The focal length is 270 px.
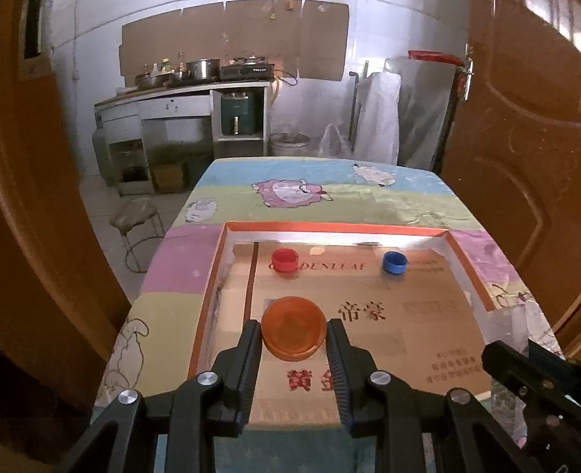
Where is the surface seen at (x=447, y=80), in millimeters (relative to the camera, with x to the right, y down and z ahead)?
(714, -742, 934)

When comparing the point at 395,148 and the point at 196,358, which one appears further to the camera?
the point at 395,148

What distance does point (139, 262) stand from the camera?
1.216 metres

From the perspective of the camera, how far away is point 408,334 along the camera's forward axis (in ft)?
0.753

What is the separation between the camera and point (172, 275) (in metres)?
0.288

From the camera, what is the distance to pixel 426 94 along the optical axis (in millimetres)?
1226

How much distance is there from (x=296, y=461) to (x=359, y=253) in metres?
0.245

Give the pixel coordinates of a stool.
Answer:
[135,214]

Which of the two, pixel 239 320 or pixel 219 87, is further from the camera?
pixel 219 87

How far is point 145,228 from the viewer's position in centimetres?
143.8

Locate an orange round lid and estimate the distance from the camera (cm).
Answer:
[294, 334], 11.3 cm

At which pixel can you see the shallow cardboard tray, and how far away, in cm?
[471, 298], 26.1 cm

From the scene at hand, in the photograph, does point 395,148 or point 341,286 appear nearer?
point 341,286

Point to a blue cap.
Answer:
(394, 261)

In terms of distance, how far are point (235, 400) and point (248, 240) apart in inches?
10.66

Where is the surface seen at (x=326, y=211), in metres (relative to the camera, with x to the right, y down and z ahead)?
(0.055, -0.038, 0.409)

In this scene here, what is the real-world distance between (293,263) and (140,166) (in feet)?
6.160

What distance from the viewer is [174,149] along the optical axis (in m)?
1.776

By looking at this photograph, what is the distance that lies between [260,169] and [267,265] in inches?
11.42

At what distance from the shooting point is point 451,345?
0.219 meters

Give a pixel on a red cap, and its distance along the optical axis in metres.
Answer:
(284, 259), 0.297 metres

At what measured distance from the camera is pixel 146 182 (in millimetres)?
1732
